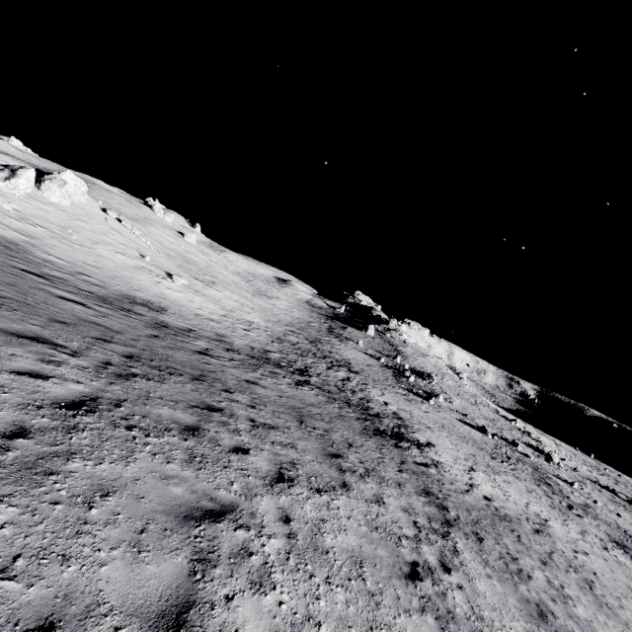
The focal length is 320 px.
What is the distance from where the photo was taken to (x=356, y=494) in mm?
8039

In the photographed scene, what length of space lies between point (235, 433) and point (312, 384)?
14.8m

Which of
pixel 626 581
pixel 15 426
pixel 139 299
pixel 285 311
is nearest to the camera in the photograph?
pixel 15 426

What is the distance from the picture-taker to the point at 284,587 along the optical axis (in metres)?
4.04

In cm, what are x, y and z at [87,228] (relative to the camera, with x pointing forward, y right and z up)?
(2917, -2110, 807)

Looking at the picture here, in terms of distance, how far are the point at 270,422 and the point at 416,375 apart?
187ft

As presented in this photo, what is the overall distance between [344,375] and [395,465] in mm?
20323

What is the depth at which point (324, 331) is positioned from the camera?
67812 mm

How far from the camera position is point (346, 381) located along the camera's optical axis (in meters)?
30.4

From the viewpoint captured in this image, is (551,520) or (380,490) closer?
(380,490)

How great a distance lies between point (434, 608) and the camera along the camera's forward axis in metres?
5.30

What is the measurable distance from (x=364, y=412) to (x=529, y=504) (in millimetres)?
10700

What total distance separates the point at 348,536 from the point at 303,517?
984 millimetres

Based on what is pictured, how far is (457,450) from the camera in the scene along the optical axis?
23734 millimetres

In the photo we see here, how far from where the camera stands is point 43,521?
3176 millimetres

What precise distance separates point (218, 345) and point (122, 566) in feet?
57.1

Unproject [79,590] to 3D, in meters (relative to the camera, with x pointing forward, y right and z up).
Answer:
(2.75, -2.06, -2.39)

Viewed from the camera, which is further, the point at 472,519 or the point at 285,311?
the point at 285,311

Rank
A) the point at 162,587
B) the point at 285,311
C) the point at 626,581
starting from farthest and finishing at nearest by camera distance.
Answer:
the point at 285,311
the point at 626,581
the point at 162,587

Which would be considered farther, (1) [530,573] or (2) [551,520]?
(2) [551,520]

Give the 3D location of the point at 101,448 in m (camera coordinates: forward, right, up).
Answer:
(4.70, -3.19, -1.97)

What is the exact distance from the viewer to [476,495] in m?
14.6

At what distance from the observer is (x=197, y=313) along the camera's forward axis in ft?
90.8
